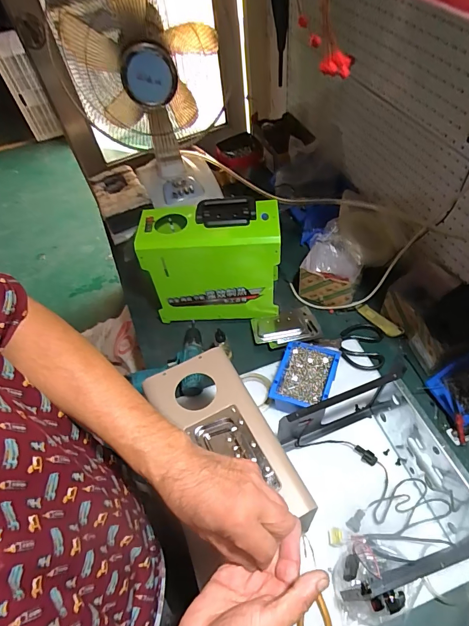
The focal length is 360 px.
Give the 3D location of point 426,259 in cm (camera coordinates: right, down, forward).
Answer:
(46.7, -11.8, 88.7)

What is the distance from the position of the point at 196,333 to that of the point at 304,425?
0.370 metres

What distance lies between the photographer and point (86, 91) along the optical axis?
0.955 m

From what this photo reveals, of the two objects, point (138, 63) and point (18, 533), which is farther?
point (138, 63)

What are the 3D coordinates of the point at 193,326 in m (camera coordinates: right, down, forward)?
(-0.101, 0.045, 0.928)

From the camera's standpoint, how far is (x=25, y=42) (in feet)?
4.056

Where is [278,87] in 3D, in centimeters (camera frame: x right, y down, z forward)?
(15.9, -75.2, 139.5)

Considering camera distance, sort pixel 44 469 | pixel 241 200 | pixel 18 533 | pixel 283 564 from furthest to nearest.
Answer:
pixel 241 200 > pixel 283 564 > pixel 44 469 > pixel 18 533

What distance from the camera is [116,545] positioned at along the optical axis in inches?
12.86

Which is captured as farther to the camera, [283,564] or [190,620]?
[283,564]

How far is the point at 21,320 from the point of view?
14.09 inches

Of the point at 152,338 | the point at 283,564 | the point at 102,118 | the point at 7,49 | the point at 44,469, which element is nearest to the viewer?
the point at 44,469

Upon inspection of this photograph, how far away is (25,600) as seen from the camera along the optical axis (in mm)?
202

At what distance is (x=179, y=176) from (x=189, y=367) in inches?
34.07

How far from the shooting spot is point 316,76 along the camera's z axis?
3.893ft

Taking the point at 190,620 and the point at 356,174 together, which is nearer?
the point at 190,620

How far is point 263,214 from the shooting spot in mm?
804

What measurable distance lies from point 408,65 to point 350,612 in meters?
1.059

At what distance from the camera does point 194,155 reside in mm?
1301

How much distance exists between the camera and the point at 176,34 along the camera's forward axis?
891mm

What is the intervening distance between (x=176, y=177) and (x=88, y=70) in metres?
0.367

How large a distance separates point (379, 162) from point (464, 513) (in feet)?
2.763

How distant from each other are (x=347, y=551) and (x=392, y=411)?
29.1 centimetres
